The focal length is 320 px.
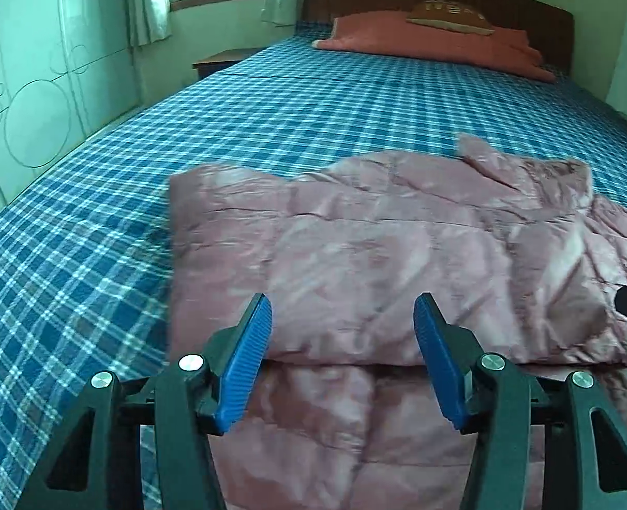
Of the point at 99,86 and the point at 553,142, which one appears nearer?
the point at 553,142

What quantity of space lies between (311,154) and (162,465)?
393 millimetres

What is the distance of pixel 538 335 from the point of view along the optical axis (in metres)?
0.164

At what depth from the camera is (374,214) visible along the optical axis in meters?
0.245

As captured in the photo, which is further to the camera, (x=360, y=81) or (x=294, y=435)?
(x=360, y=81)

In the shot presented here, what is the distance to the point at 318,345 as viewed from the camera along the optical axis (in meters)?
0.165

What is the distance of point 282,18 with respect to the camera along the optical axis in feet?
4.314

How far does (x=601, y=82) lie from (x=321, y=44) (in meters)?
1.341

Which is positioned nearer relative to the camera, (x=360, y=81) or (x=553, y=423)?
(x=553, y=423)

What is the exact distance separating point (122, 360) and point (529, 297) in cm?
28.9

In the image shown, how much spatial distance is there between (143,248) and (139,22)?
2.151 metres

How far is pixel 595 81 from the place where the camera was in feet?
2.971

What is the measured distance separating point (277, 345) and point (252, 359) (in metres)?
0.070

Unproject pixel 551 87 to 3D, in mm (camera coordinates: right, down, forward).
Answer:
(852, -589, 799)

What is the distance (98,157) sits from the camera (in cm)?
43.0

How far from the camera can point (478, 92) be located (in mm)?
631

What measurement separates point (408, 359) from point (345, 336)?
37mm

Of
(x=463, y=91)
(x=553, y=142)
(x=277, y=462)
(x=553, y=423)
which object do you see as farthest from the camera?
(x=463, y=91)

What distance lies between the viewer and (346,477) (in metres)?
0.124

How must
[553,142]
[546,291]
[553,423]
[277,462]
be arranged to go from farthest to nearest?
[553,142] > [546,291] > [277,462] > [553,423]

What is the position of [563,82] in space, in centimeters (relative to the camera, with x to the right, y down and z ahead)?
(108.5, -73.4, 92.3)

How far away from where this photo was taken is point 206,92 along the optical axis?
2.115 feet

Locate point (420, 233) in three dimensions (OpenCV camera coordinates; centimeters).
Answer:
(7.8, -1.5, 22.5)
